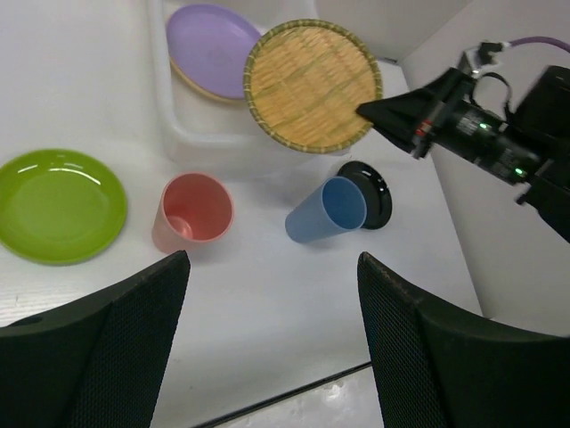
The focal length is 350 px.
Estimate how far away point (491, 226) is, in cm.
82.7
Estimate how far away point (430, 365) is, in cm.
7.3
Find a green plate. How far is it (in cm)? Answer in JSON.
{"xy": [62, 200], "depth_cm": 44.7}
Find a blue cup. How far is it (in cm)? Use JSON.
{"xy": [321, 220], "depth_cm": 51.7}
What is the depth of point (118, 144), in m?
0.510
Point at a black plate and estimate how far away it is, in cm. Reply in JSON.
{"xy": [370, 183], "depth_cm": 75.4}
